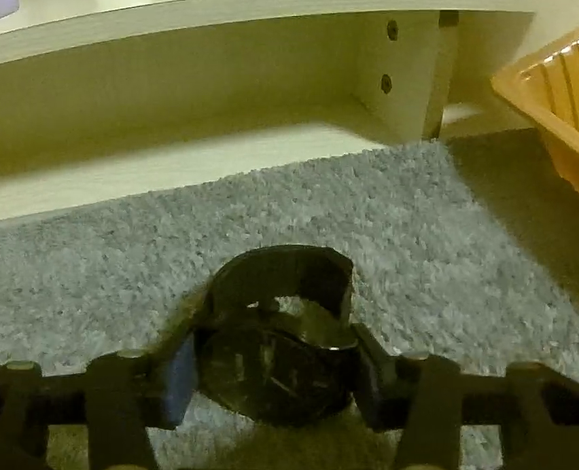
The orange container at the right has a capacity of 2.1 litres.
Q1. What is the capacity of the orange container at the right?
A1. The orange container has a capacity of 2.1 litres.

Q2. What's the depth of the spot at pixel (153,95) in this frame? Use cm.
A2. 28.4

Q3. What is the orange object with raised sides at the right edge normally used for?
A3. It is normally used for holding or storing things.

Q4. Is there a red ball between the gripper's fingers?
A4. No, there is no red ball between the gripper's fingers.

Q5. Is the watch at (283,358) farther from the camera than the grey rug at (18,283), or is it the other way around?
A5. grey rug

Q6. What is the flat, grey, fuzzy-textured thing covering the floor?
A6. Carpet

